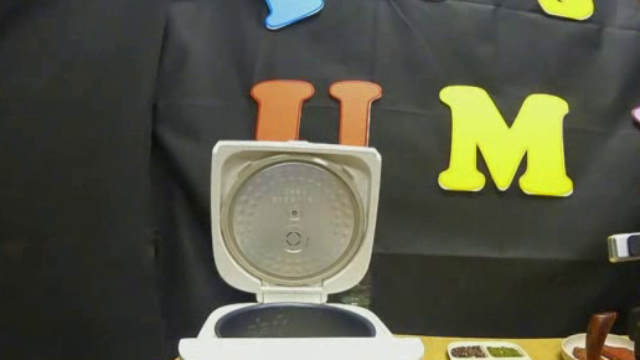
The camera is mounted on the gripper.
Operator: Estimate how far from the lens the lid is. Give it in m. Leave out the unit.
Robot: 0.511
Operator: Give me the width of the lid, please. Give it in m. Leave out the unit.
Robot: 0.222
